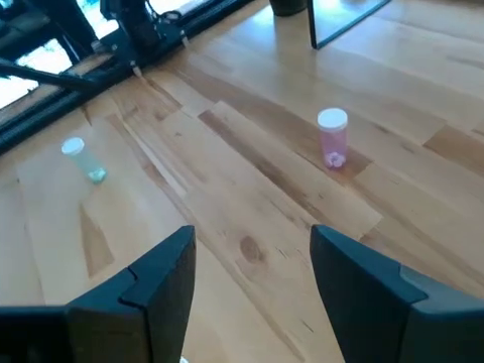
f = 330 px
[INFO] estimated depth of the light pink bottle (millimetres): 299
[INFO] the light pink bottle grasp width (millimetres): 23
